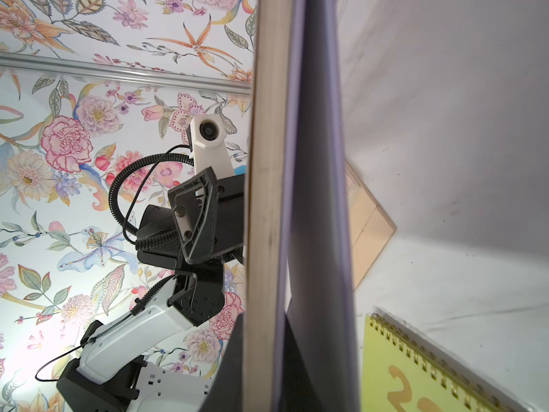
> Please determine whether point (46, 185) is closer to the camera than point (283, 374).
No
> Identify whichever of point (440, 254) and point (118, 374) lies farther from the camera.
I think point (118, 374).
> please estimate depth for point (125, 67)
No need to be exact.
It's 68 centimeters away.
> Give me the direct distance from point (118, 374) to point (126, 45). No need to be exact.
My estimate is 71 centimeters.
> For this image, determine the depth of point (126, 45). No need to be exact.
It's about 58 centimeters away.
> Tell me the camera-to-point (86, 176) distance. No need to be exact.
Its depth is about 70 centimeters.
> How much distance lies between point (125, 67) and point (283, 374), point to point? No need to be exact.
The distance is about 90 centimeters.
